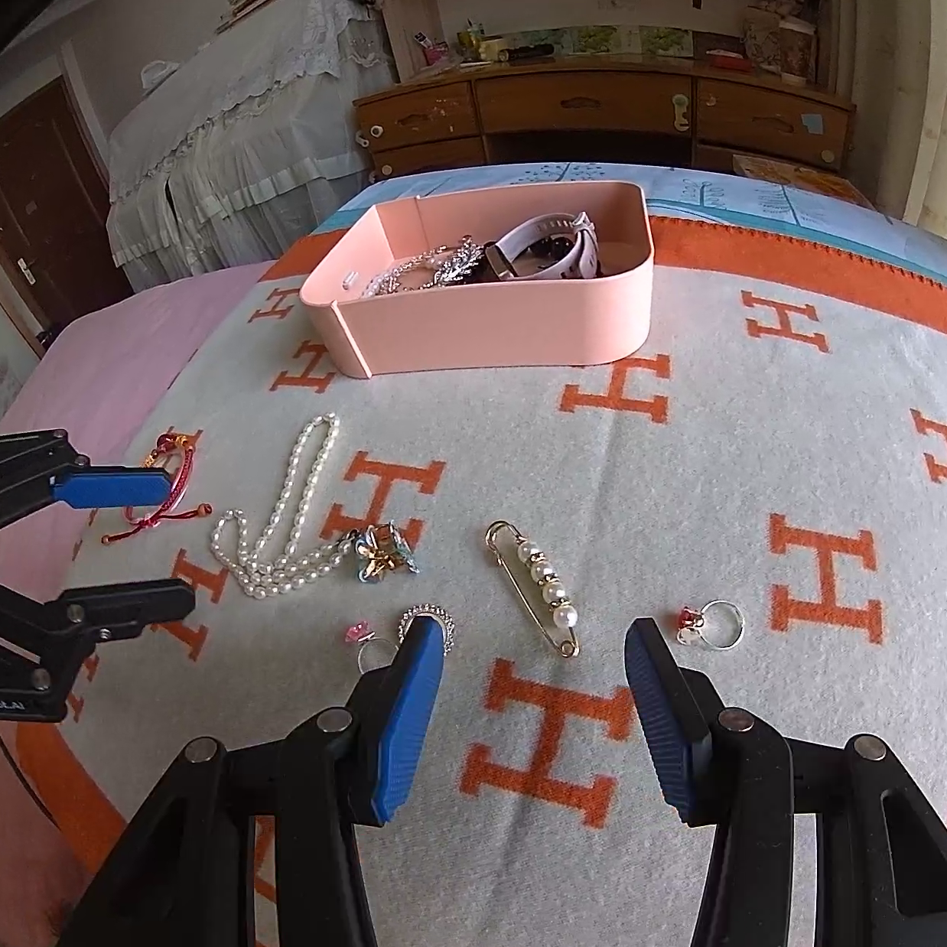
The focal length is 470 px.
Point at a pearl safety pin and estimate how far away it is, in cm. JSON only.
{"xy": [541, 589], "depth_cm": 15.7}
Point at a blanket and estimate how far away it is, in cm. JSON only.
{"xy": [820, 466], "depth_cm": 16.6}
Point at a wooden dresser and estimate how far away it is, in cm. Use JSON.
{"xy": [606, 122], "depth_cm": 75.1}
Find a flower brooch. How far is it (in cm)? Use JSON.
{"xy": [384, 558], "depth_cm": 16.0}
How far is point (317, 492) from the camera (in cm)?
19.4
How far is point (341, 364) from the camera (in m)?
0.23
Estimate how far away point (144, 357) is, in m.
0.59
